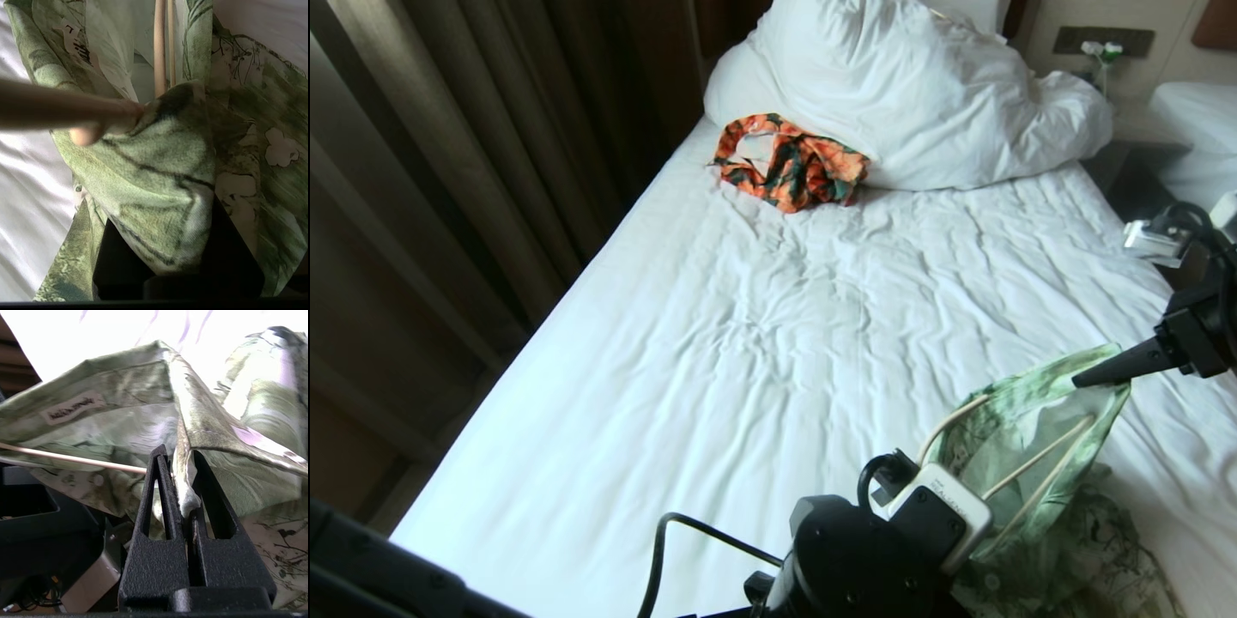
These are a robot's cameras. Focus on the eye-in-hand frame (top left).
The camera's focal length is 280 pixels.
- farther object (the spot at pixel (36, 229) | the spot at pixel (288, 47)): The spot at pixel (288, 47)
- sensor-to-spot at pixel (5, 174) distance: 10.3 inches
- depth of the spot at pixel (282, 52): 14.5 inches
- distance from camera to the spot at pixel (271, 57): 14.0 inches
- the spot at pixel (225, 38) distance to camera: 13.6 inches
